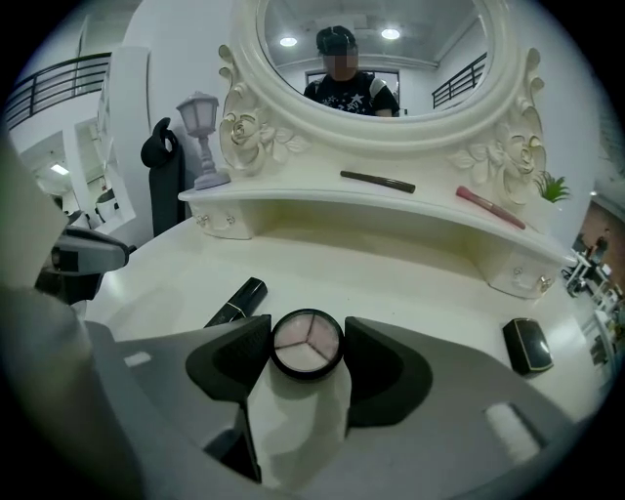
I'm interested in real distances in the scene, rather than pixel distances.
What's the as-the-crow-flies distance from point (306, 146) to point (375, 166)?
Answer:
4.9 in.
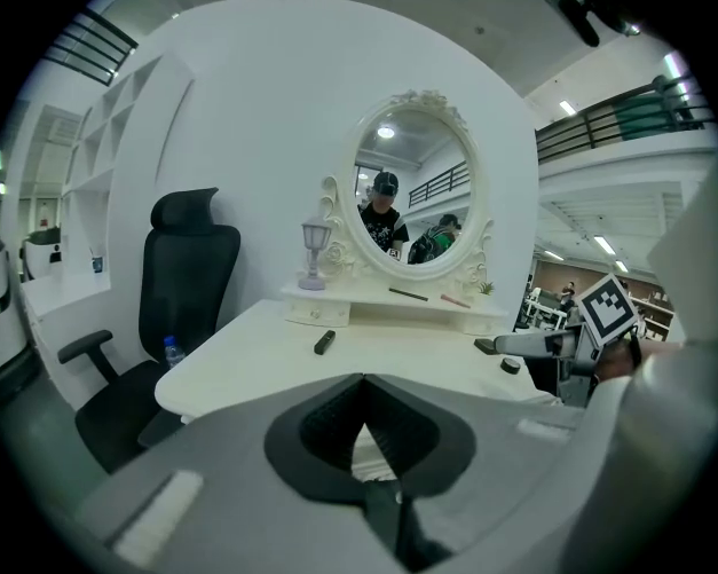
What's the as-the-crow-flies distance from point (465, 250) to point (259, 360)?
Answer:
26.7 in.
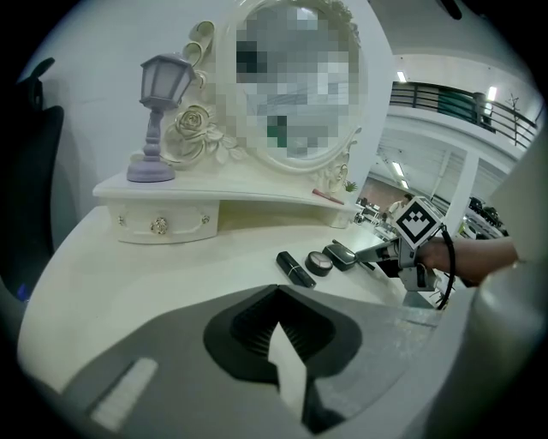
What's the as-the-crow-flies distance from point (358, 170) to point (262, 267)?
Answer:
26.8 in.
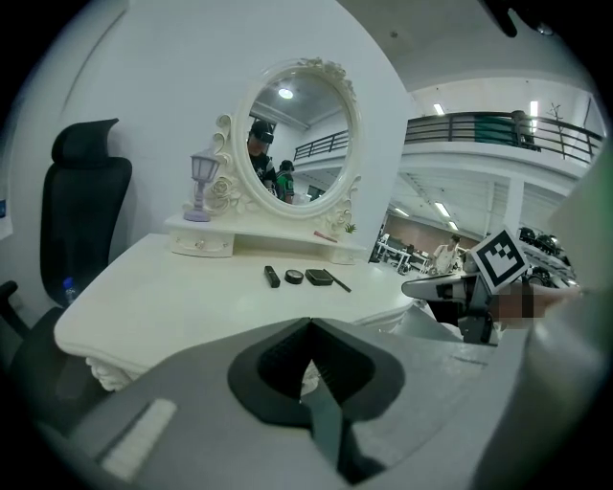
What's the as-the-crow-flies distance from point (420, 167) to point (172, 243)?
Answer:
130.9 in.
